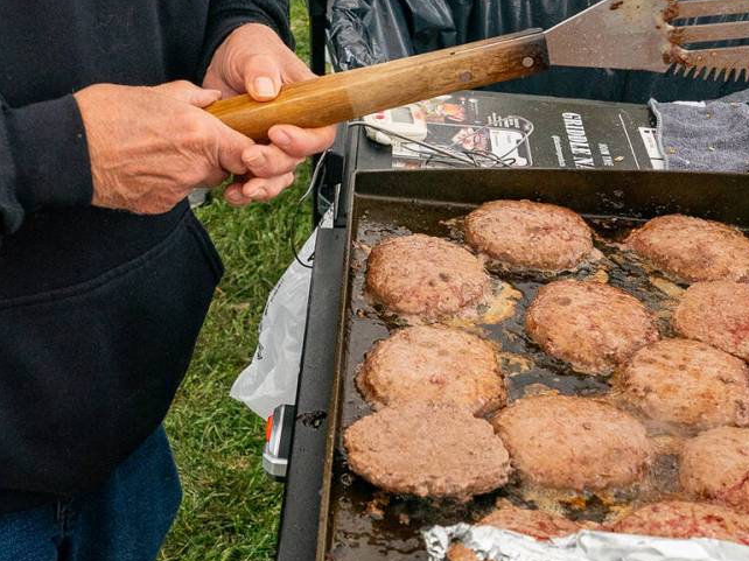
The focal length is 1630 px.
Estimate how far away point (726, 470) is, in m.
1.11
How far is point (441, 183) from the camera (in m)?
1.35
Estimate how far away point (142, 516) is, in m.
1.29
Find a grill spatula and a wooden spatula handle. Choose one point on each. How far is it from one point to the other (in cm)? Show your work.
Grill spatula: pixel (606, 34), depth ≈ 124.8 cm
Wooden spatula handle: pixel (387, 85), depth ≈ 114.7 cm
Gap across the image ≈ 18.0 cm
Depth gap = 124.8 − 114.7 = 10.1 cm
Distance = √(gap across the image² + depth gap²) = √(18.0² + 10.1²) = 20.6 cm
